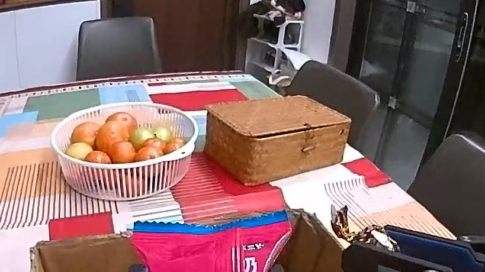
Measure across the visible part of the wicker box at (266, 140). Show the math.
Real size ≈ 28.4 cm
Edge pixels: (205, 147), (348, 132)
Size in the image = sqrt((348 - 205)^2 + (147 - 132)^2) = 144 px
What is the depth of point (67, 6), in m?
1.643
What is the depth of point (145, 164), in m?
0.534
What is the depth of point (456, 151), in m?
0.634
